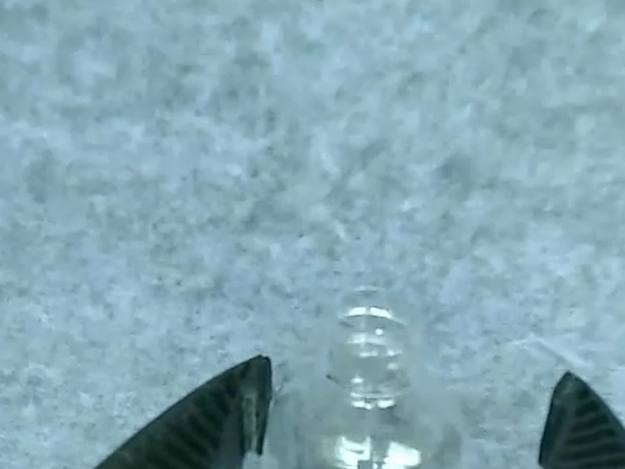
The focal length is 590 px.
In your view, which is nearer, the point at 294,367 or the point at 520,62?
the point at 520,62

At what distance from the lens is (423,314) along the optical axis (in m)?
0.125

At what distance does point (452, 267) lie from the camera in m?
0.121

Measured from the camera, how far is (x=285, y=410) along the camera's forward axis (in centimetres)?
12.9

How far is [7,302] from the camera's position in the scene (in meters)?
0.130

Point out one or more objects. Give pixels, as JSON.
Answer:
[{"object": "bare bottle", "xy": [369, 461]}]

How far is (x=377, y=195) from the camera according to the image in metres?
0.116

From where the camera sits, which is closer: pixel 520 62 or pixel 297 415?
pixel 520 62

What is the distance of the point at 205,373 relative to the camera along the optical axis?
0.439 ft

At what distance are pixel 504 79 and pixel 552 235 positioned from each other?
0.032 metres

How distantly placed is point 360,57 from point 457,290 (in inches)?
2.00

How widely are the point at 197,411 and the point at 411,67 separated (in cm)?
7.2

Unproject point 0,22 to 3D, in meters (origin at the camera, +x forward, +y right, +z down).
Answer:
(0.109, -0.056, -0.038)

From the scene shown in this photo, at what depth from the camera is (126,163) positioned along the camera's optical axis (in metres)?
0.117

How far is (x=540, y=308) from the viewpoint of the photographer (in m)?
0.123

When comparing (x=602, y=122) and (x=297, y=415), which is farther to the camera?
(x=297, y=415)

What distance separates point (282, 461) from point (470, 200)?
7.2cm

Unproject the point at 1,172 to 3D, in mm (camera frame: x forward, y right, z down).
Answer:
(119, -62, -12)
